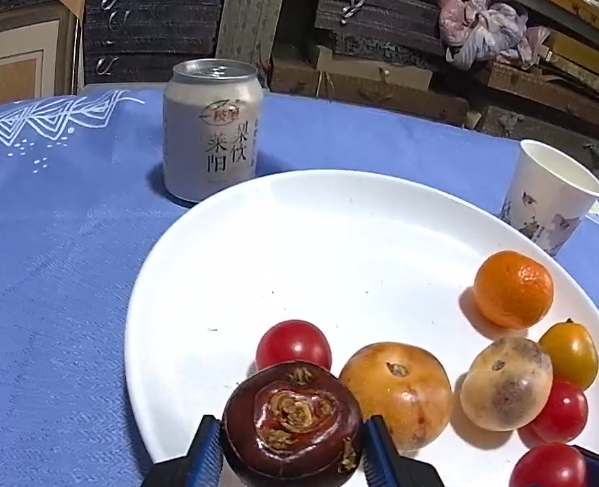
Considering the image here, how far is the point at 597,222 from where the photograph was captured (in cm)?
39.7

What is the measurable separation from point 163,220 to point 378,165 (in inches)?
7.63

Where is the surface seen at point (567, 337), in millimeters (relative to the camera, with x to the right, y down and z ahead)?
(135, 40, 174)

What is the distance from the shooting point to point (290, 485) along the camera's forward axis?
0.096 metres

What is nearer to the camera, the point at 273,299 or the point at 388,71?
the point at 273,299

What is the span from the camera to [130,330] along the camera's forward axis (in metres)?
0.138

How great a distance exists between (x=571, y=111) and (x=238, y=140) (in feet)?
4.364

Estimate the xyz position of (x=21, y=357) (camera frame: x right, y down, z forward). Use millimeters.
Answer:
(-131, 47, 159)

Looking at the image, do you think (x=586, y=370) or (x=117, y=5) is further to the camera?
(x=117, y=5)

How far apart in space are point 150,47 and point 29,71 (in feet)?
1.152

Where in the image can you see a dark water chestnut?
(292, 438)

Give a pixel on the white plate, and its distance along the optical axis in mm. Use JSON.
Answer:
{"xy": [352, 244], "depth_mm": 248}

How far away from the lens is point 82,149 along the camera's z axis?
1.051 ft

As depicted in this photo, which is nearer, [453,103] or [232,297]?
[232,297]

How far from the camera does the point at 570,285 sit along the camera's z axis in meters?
0.224

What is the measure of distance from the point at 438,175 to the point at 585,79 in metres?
1.156

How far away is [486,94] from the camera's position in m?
1.152

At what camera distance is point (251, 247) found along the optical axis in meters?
0.220

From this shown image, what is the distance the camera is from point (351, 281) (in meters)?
0.226
